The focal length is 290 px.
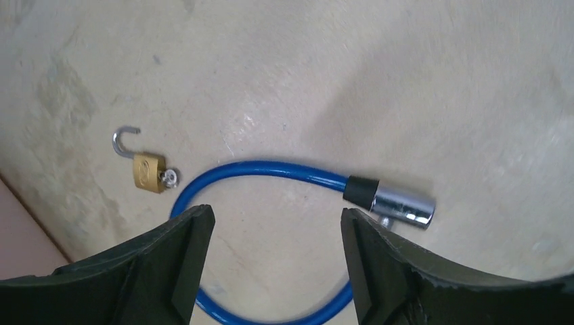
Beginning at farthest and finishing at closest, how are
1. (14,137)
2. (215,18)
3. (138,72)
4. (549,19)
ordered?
(14,137)
(138,72)
(215,18)
(549,19)

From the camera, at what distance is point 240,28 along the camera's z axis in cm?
22.9

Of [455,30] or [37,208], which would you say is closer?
[455,30]

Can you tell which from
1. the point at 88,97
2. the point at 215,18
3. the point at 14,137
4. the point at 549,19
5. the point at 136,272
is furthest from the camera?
the point at 14,137

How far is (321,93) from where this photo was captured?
219mm

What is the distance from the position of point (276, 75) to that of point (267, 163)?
0.07m

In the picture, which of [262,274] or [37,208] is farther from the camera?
[37,208]

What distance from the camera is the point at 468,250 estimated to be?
0.21 meters

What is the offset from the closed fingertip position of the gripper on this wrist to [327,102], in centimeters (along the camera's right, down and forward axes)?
(3.5, -7.1, 7.0)

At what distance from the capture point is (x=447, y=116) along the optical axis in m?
0.19

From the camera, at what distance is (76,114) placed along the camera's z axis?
31.8 centimetres

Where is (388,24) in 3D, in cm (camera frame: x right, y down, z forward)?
(6.4, -9.4, 19.2)

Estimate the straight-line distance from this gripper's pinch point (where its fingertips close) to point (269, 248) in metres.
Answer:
0.13

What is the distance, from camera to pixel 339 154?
0.736ft

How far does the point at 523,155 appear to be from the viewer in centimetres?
18.3

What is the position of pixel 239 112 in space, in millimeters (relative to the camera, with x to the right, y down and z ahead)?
(-44, -45, 246)

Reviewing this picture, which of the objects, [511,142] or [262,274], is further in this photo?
[262,274]

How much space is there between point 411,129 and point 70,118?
1.159 feet

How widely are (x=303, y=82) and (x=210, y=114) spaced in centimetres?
9.0

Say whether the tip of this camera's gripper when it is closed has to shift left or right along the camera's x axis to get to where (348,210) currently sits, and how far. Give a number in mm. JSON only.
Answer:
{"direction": "right", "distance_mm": 34}

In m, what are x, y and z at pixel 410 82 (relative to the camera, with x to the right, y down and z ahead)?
(0.080, -0.056, 0.196)

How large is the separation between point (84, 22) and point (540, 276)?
44.1cm

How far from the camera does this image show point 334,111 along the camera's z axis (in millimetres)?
218

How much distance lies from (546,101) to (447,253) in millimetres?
117

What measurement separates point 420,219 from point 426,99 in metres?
0.08

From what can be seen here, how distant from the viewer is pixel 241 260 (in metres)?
0.28

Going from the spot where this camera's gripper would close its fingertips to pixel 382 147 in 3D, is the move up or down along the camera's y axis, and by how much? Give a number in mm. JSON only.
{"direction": "up", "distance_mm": 37}
